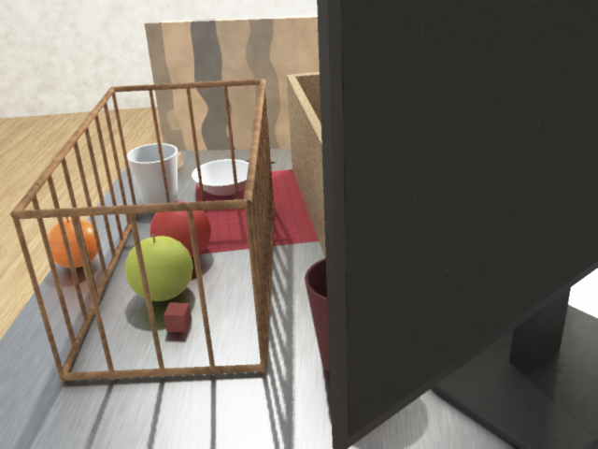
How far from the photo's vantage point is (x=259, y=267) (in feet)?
2.29

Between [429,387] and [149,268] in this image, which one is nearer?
[429,387]

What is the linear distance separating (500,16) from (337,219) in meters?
0.17

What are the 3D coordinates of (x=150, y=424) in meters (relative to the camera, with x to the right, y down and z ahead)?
(-0.147, 0.198, 0.650)

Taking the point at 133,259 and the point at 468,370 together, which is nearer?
the point at 468,370

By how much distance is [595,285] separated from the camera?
2.677 feet

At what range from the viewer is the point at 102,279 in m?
0.87

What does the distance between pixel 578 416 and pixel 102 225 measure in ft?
2.35

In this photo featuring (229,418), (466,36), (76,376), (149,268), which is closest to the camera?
(466,36)

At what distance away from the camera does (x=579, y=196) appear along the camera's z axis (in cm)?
57.7

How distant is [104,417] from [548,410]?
43.7 centimetres

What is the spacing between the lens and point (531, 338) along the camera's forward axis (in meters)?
0.65

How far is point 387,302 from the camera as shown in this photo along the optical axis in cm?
44.3

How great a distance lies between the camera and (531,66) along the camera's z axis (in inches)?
17.91

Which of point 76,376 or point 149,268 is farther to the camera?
point 149,268

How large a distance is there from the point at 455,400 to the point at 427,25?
1.329 feet

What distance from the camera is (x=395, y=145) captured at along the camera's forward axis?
1.283ft

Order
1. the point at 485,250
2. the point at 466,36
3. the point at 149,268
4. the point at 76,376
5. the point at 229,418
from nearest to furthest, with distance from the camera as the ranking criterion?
the point at 466,36
the point at 485,250
the point at 229,418
the point at 76,376
the point at 149,268

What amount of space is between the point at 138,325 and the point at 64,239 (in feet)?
0.45

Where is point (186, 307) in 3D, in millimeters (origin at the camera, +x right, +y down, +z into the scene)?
(-133, 98, 776)

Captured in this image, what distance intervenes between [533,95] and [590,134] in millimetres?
110

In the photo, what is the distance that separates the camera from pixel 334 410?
457 mm

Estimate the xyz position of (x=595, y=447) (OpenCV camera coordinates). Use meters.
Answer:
(0.268, 0.202, 0.594)
